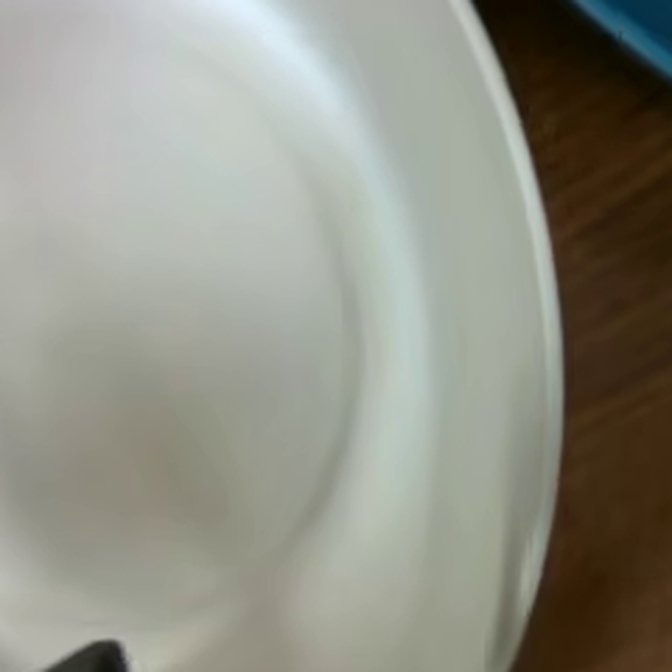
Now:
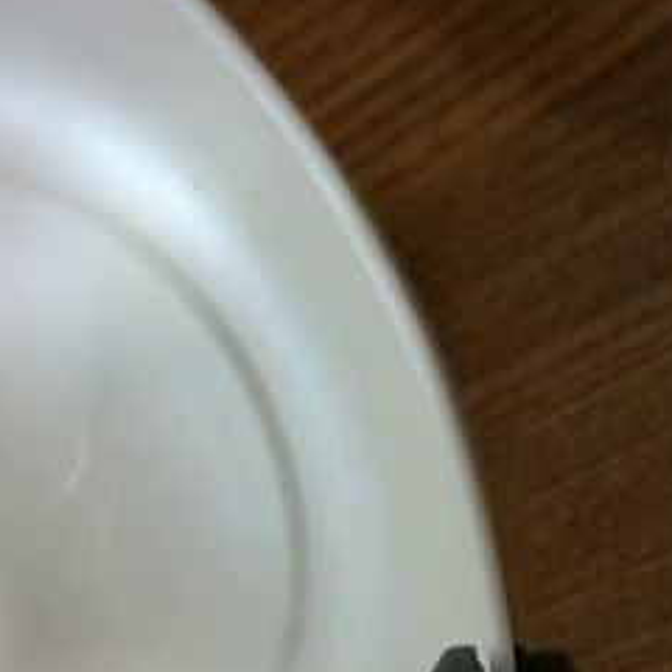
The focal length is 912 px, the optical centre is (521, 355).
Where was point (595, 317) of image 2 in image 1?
[606, 399]
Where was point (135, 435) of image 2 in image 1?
[228, 486]
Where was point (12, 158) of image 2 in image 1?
[133, 260]
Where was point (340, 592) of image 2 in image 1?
[397, 615]
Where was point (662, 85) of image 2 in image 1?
[661, 223]
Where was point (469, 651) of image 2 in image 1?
on the gripper
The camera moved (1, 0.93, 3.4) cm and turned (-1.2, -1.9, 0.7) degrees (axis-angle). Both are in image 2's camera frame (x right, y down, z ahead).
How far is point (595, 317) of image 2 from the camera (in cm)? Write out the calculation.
Match in image 1: (606, 399)
Lens distortion: small
Corrected for the turn = (606, 399) rotated by (1.2, 1.9, -0.7) degrees = (637, 379)
Disparity in y = 379 − 317 = 62 px
Pixels from centre = 379 − 355 = 24 px
Depth = (focal length × move down − pixels from centre × move ahead) / disparity = (912 × 0.93 − 24 × 3.4) / 62 = (848.16 − 81.6) / 62 = 766.56 / 62 = 12.4 cm
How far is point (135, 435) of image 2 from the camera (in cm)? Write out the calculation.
Match in image 1: (228, 486)
Lens distortion: small
Corrected for the turn = (228, 486) rotated by (1.2, 1.9, -0.7) degrees = (263, 469)
Disparity in x = 263 − 135 = 128 px
Pixels from centre = 263 − 521 = -258 px
Depth = (focal length × move right − pixels from centre × move ahead) / disparity = (912 × 1 − (-258) × 3.4) / 128 = (912 − (-877.2)) / 128 = 1789.2 / 128 = 14.0 cm
